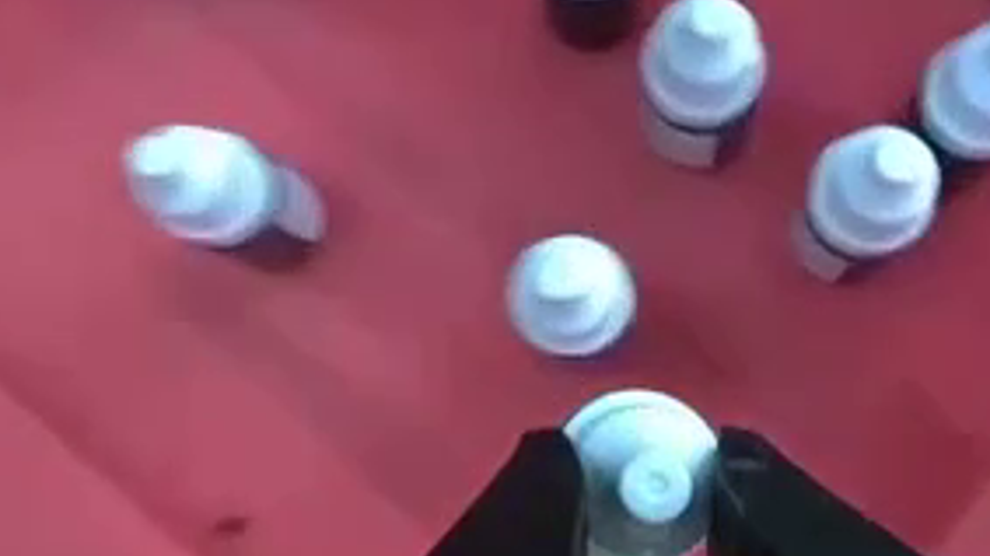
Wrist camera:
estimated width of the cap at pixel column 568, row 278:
2 centimetres.
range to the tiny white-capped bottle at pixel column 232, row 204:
17 centimetres.
